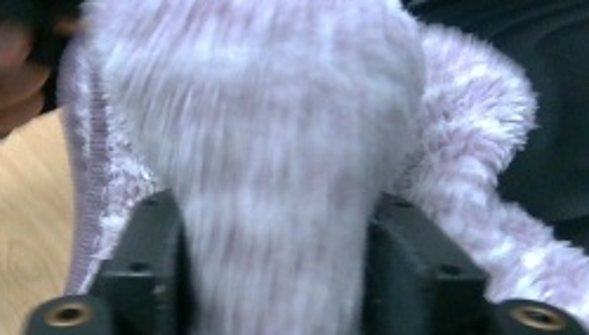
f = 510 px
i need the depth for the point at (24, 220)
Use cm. 34.1 centimeters
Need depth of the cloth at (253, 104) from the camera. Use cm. 9.0 centimeters
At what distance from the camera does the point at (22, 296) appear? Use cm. 28.7 centimeters
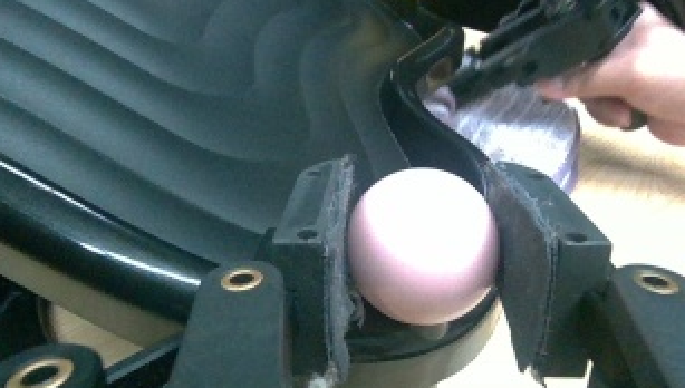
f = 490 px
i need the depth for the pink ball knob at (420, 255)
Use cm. 8.8 centimeters
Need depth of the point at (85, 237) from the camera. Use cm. 10.3 centimeters
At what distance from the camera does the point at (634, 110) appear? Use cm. 29.4 centimeters
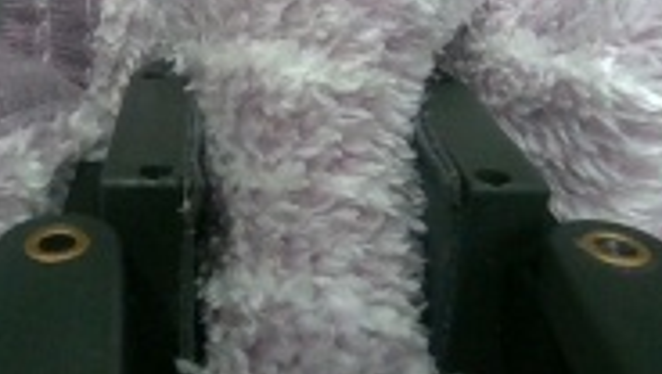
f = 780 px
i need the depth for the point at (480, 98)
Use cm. 10.6 centimeters
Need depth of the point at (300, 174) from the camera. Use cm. 8.7 centimeters
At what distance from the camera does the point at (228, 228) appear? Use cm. 8.7 centimeters
